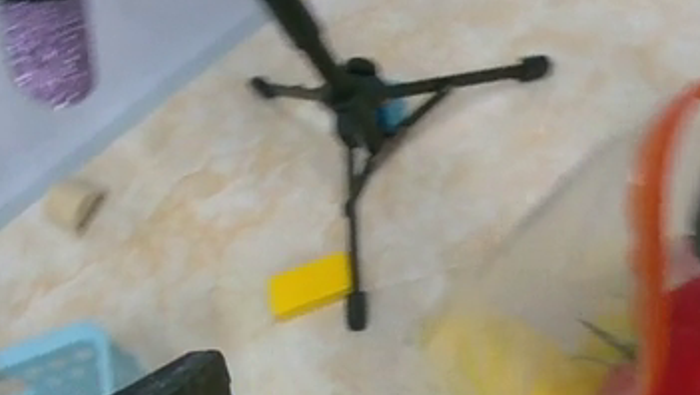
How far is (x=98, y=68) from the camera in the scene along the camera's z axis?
62.5 cm

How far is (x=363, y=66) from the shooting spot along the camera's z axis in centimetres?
49.8

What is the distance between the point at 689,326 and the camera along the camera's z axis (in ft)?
0.945

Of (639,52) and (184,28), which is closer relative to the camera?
(639,52)

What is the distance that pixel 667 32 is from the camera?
0.508m

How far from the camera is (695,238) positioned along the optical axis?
7.17 inches

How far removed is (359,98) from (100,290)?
0.220 meters

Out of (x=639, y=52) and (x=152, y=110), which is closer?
(x=639, y=52)

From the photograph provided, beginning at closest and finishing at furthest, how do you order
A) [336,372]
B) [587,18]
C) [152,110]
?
[336,372] < [587,18] < [152,110]

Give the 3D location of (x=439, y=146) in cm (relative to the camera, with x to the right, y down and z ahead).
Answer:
(5.6, -3.1, 53.0)

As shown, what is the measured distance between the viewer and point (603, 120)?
0.497 m

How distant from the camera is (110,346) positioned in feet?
1.475

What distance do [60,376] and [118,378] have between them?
53 mm

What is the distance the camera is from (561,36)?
53.6 centimetres

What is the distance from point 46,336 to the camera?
46.1 centimetres

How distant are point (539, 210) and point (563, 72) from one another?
0.096 m

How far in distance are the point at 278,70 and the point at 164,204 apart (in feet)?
0.387

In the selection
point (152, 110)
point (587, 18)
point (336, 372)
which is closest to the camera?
point (336, 372)

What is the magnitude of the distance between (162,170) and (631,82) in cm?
31.1

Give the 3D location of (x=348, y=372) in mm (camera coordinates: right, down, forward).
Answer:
(0, 98, 482)

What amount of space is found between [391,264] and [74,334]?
173mm

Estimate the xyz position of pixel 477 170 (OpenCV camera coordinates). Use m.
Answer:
(0.077, -0.016, 0.513)
